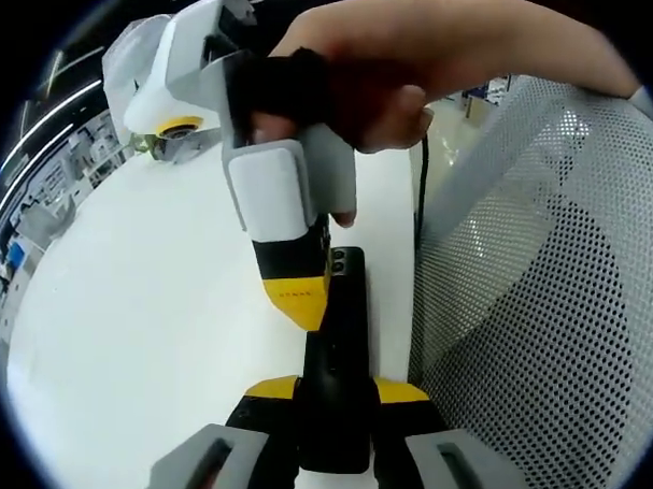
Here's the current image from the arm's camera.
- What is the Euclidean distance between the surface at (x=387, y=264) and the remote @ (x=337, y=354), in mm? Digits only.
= 94
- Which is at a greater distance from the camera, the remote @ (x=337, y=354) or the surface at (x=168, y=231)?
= surface at (x=168, y=231)
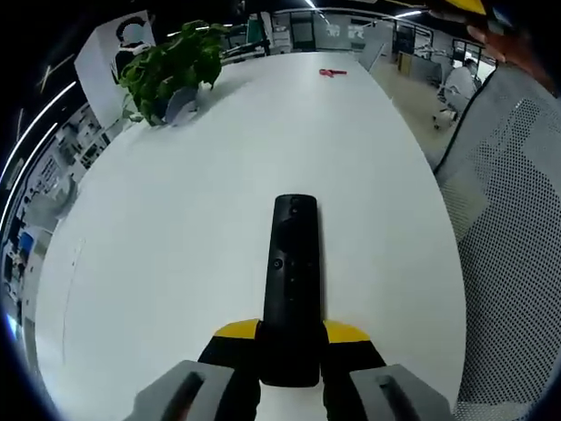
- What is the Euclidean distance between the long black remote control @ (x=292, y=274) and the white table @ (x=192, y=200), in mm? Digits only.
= 160
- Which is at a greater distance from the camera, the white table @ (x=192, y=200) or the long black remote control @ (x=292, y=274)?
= white table
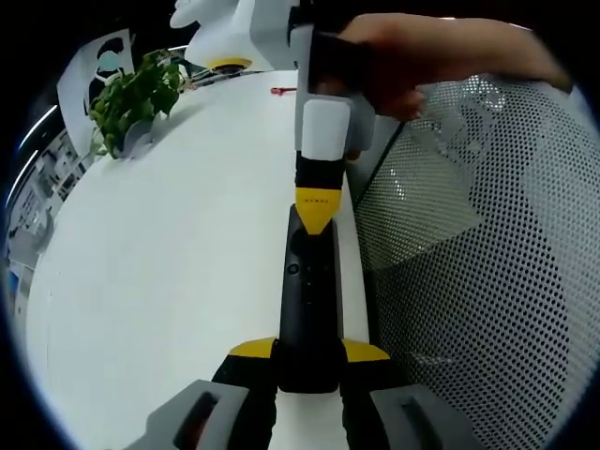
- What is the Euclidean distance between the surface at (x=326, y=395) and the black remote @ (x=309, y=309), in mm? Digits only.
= 62
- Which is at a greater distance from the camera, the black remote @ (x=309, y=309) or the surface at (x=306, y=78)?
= black remote @ (x=309, y=309)
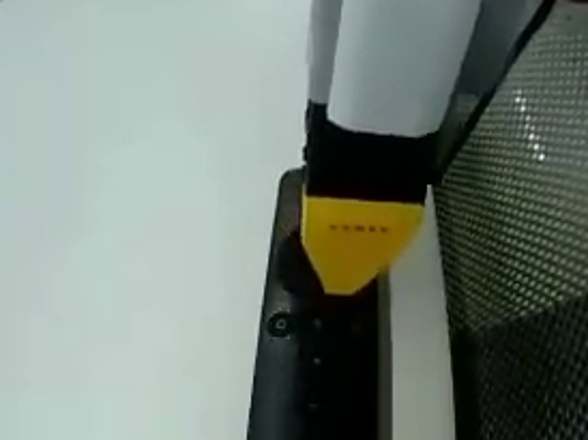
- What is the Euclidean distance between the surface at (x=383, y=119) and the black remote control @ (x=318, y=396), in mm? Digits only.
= 73
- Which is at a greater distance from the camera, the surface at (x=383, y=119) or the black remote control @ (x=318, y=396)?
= black remote control @ (x=318, y=396)
